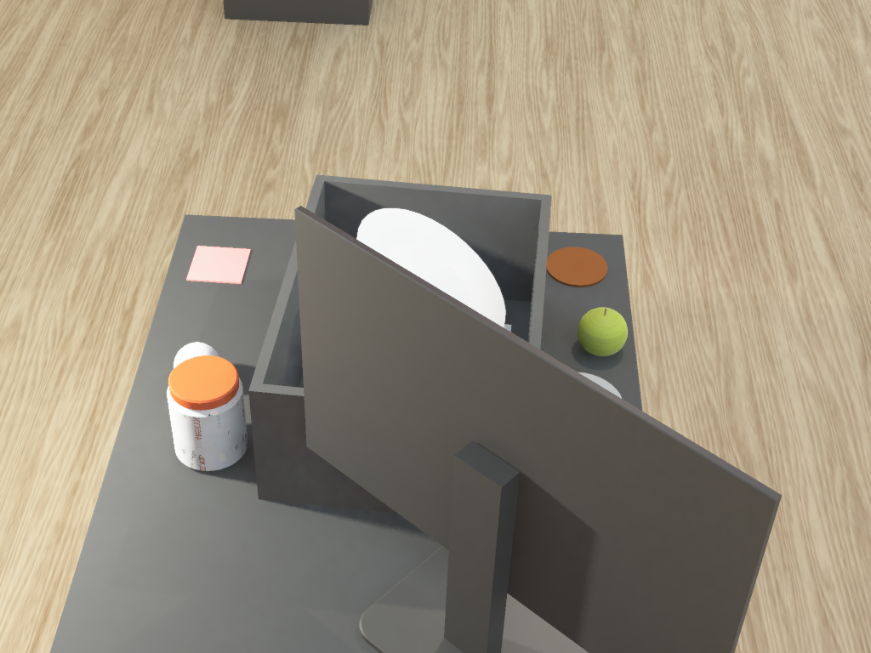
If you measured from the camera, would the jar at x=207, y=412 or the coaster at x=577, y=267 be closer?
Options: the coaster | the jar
the jar
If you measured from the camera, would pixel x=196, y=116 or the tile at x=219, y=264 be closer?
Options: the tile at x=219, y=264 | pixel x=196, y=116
the tile at x=219, y=264
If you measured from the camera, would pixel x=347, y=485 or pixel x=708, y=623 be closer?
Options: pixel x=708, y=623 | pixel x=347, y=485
pixel x=708, y=623
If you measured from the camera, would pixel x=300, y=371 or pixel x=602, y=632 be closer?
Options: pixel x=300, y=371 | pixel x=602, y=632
pixel x=602, y=632
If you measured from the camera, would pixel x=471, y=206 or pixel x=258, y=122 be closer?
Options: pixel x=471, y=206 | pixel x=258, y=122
pixel x=471, y=206
